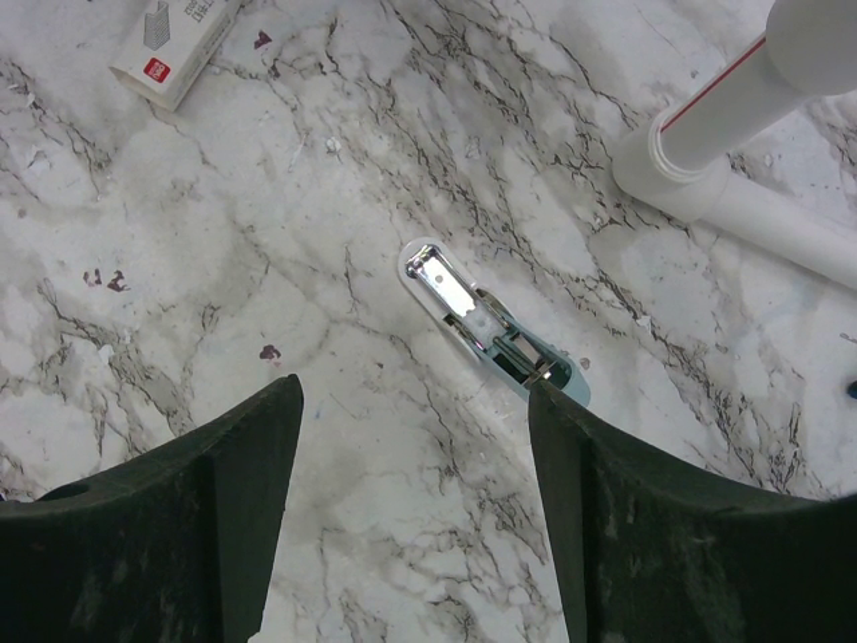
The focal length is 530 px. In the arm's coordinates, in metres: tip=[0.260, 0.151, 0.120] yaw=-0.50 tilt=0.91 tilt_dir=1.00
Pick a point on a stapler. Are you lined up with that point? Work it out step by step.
Stapler: at (489, 328)
Going straight down, the gripper lands at: (401, 375)
Offset right in the picture ≈ 0.039 m
Offset up in the picture ≈ 0.022 m
Picture right, in the arm's axes = (cos(yaw), sin(yaw)) = (cos(-0.50), sin(-0.50)) = (0.878, -0.479)
Picture up, in the arm's axes = (-sin(yaw), cos(yaw)) = (0.479, 0.878)
Move = offset right * picture right + offset up * picture up = 0.039 * (0.878, -0.479) + 0.022 * (0.479, 0.878) = (0.045, 0.001) m
Goal = tip + move = (0.260, 0.151) + (0.045, 0.001) = (0.305, 0.152) m
Length of the move = sqrt(0.045^2 + 0.001^2) = 0.045 m
Lined up (within 0.02 m)? 0.045 >= 0.02, so no
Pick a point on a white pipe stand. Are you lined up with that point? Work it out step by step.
White pipe stand: at (750, 121)
Going straight down, the gripper lands at: (401, 375)
Offset right in the picture ≈ 0.114 m
Offset up in the picture ≈ 0.086 m
Picture right, in the arm's axes = (cos(yaw), sin(yaw)) = (cos(-0.50), sin(-0.50)) = (0.878, -0.479)
Picture up, in the arm's axes = (-sin(yaw), cos(yaw)) = (0.479, 0.878)
Move = offset right * picture right + offset up * picture up = 0.114 * (0.878, -0.479) + 0.086 * (0.479, 0.878) = (0.141, 0.021) m
Goal = tip + move = (0.260, 0.151) + (0.141, 0.021) = (0.401, 0.172) m
Length of the move = sqrt(0.141^2 + 0.021^2) = 0.143 m
Lined up (within 0.02 m)? 0.143 >= 0.02, so no
